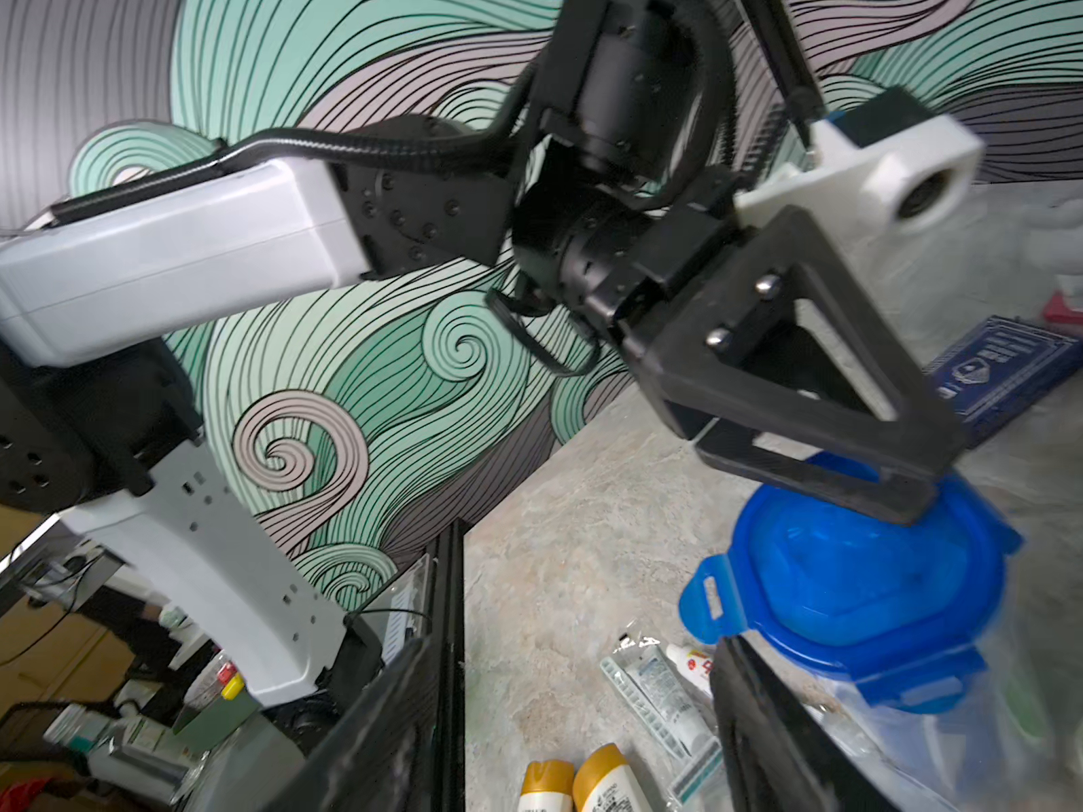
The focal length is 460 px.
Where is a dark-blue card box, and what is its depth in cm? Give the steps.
Position in the image: (1007, 373)
Edges: (975, 327), (1033, 403)
Span in pixels = √((1033 − 975)² + (403 − 327)²) = 96 px
True span ≈ 6.5 cm
Distance from the camera = focal length × true span ÷ span in pixels = 460 × 6.5 ÷ 96 = 31.1 cm
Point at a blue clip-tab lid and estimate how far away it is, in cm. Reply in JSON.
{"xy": [867, 576], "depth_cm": 15.6}
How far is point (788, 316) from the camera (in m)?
0.15
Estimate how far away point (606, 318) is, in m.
0.15
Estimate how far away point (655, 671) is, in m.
0.33
